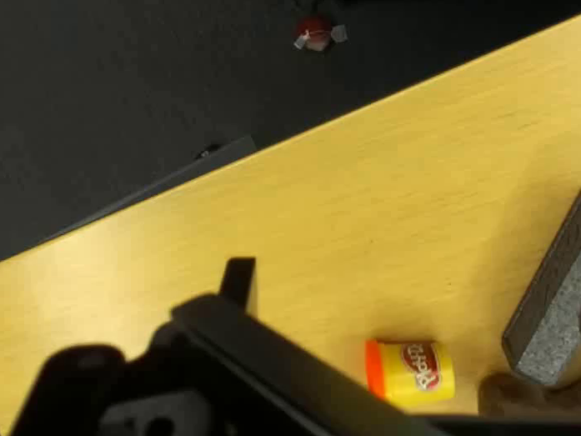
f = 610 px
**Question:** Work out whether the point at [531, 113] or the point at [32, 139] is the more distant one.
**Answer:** point at [32, 139]

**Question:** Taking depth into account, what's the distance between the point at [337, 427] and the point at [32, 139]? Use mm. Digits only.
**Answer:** 1386

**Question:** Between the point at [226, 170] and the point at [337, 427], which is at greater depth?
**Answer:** point at [226, 170]

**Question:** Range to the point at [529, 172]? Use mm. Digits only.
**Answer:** 410

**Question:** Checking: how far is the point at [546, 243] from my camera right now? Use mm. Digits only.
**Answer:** 419

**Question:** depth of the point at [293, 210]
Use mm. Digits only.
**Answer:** 441

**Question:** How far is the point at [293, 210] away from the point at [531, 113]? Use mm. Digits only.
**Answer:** 176

